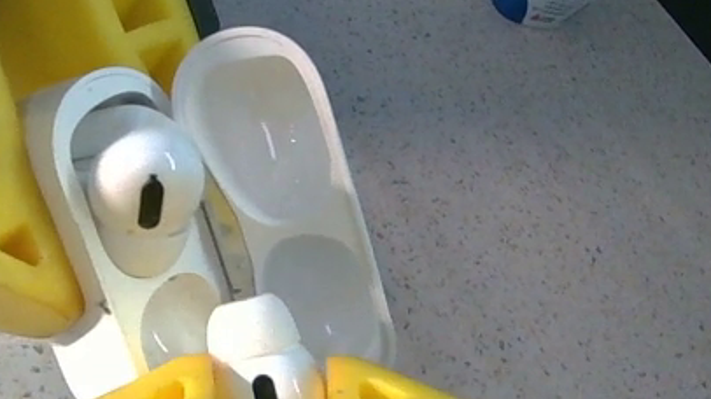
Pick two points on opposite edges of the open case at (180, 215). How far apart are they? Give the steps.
Actual size ≈ 4.0 cm
Endpoints: (60, 233), (354, 190)
Size in the image = √((354 - 60)² + (233 - 190)²) = 297 px
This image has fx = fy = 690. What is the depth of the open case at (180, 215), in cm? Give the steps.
Distance = focal length · actual size / size in the image = 690 · 4.0 / 297 = 9.3 cm
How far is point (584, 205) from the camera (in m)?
0.43
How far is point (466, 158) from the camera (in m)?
0.41
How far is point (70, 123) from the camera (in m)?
0.09
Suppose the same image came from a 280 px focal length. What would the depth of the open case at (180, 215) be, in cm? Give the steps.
Distance = focal length · actual size / size in the image = 280 · 4.0 / 297 = 3.8 cm
